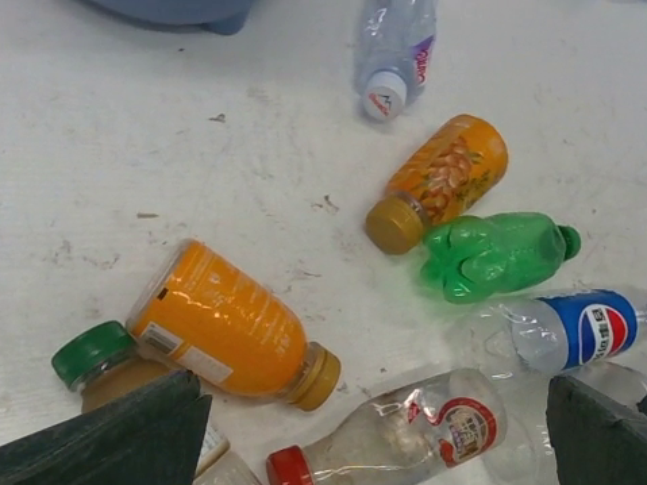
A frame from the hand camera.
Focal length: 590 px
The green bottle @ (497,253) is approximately 6cm in width.
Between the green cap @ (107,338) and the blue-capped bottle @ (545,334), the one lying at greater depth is the blue-capped bottle.
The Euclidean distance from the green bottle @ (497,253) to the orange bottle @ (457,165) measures 7cm.
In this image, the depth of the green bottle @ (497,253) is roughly 40cm.
